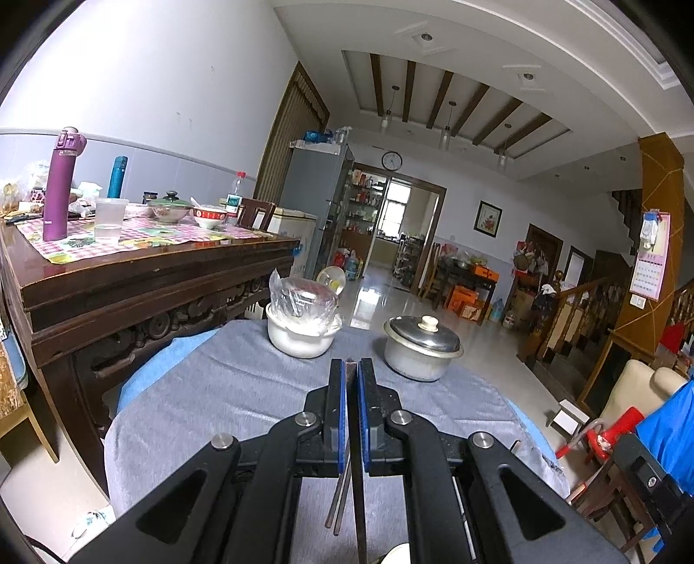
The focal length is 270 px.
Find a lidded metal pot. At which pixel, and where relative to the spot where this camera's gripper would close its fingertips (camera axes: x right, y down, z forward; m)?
(421,347), offset (0.173, 0.081, 0.459)

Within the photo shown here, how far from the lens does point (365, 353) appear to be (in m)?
0.70

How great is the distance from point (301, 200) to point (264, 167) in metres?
0.64

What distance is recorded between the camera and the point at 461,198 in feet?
14.06

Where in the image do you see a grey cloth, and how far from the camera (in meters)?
(217, 399), 0.379 meters

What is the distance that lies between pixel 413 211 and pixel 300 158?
2.61 metres

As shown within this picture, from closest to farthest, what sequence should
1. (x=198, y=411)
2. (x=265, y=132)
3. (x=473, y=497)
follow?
1. (x=473, y=497)
2. (x=198, y=411)
3. (x=265, y=132)

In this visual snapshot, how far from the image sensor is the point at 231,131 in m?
1.67

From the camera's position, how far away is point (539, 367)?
238.6cm

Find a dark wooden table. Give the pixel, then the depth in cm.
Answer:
(143, 278), 34.7 cm

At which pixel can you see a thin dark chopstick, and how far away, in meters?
(358,499), 0.109 meters

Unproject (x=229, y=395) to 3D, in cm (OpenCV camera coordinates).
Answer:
(-19.9, 16.6, 40.0)

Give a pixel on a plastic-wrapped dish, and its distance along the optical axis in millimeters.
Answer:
[304,329], 550 millimeters

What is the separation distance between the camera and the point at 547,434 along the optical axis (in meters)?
1.33

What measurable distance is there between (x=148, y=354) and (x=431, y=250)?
471.7cm

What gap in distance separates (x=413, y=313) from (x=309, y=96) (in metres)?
3.19

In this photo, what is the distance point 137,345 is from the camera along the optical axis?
1.221ft

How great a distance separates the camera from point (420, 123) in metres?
3.37

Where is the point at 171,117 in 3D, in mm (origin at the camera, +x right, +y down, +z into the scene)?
(-1036, -1064, 1044)

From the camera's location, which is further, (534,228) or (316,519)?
(534,228)

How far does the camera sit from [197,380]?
0.40 meters

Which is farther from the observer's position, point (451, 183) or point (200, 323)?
point (451, 183)
